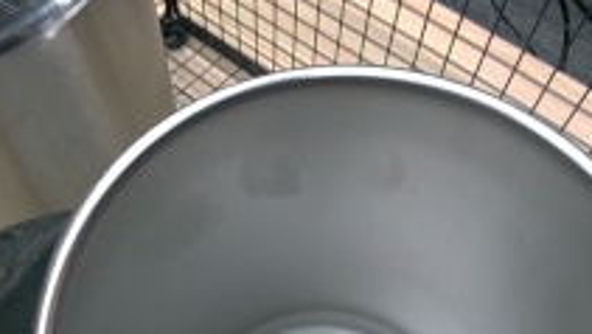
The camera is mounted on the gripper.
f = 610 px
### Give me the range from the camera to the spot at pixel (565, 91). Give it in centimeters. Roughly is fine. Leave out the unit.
34

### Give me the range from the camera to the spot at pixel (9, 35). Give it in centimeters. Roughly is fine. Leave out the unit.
11

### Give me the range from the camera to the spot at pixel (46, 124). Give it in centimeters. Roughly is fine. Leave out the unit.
12

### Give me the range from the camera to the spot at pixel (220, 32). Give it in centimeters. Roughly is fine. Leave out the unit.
35

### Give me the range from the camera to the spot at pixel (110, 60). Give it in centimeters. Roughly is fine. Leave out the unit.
13

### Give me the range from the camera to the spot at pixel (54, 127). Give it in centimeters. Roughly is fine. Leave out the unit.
12

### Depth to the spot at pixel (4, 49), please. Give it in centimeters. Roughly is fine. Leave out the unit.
11

